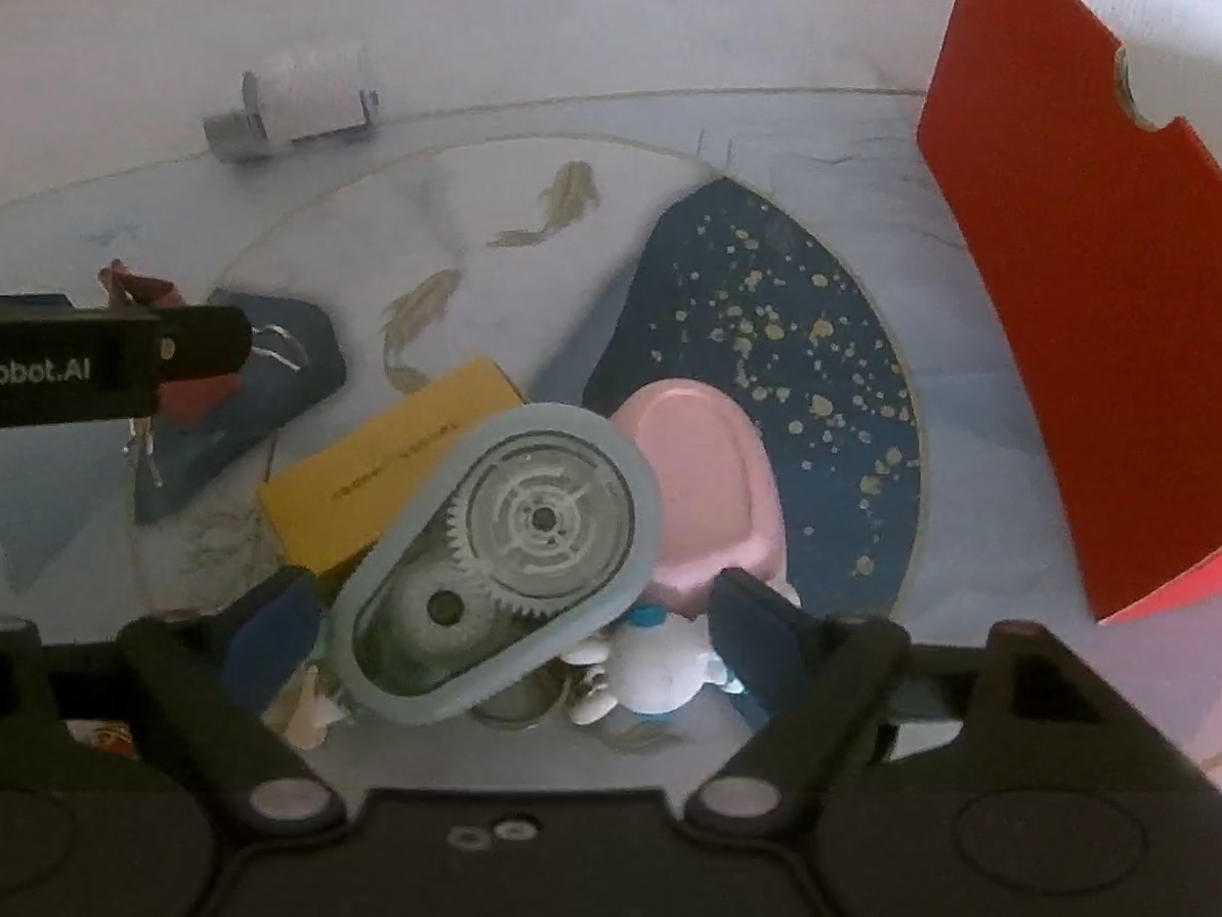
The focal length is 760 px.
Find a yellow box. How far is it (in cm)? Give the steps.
Location: (391, 471)
Edges: (282, 550), (479, 358)
Span in the image = √((479 − 282)² + (550 − 358)²) = 275 px
Actual span ≈ 6.7 cm
Depth = focal length × actual span ÷ span in the image = 760 × 6.7 ÷ 275 = 18.5 cm
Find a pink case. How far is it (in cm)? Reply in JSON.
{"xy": [704, 492], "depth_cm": 17.4}
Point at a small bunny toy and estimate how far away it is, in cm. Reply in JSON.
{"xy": [658, 666], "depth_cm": 15.6}
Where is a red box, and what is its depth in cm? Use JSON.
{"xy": [1119, 277], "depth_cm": 14.9}
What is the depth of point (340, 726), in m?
0.173
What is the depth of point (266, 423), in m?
0.221
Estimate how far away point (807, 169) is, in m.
0.257
